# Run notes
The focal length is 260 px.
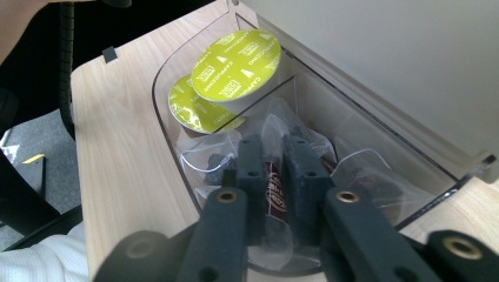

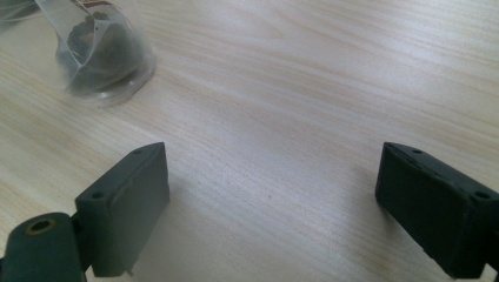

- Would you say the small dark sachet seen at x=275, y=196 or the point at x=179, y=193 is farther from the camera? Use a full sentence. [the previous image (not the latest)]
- Of the small dark sachet seen at x=275, y=196 and the point at x=179, y=193, the one with the larger depth is the point at x=179, y=193.
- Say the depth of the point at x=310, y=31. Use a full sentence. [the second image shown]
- The point at x=310, y=31 has a depth from the camera of 15.3 centimetres.
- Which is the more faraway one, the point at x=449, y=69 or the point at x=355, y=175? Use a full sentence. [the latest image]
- Of the point at x=449, y=69 and the point at x=355, y=175, the one with the larger depth is the point at x=449, y=69.
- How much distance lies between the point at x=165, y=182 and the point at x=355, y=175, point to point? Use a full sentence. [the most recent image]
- The distance from the point at x=165, y=182 to the point at x=355, y=175 is 7.9 centimetres.
